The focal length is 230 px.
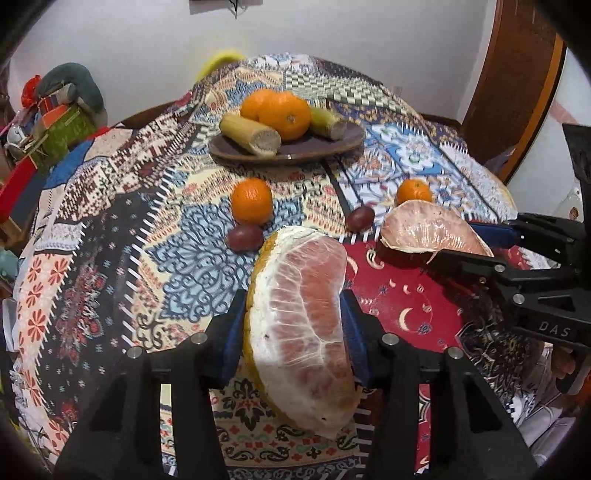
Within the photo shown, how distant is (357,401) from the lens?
8.0 cm

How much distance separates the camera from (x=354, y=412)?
0.077 metres

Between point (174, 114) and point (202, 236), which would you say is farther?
point (174, 114)

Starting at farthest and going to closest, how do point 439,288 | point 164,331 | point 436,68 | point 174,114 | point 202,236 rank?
point 436,68 → point 174,114 → point 202,236 → point 439,288 → point 164,331

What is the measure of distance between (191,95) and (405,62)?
161.5cm

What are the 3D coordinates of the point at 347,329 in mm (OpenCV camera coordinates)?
(23, 40, 92)

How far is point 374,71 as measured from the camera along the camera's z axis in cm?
124.3

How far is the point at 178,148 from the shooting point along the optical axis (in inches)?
10.27

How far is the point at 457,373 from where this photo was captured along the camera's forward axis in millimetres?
50

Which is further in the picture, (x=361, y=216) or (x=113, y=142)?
(x=113, y=142)

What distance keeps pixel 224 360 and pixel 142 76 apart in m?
1.618

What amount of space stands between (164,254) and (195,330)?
66mm

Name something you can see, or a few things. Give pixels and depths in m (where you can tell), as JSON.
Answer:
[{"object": "brown plate", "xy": [332, 146]}, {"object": "grey plush", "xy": [70, 89]}, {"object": "patchwork patterned cloth", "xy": [111, 222], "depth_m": 0.157}, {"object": "wooden door", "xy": [517, 74]}]

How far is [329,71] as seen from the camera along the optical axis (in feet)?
1.610

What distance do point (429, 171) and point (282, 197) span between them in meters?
0.176

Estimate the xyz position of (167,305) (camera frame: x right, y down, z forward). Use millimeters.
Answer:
(-84, 44, 126)

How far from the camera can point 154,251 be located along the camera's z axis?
0.490 feet

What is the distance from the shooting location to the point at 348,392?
0.265 feet
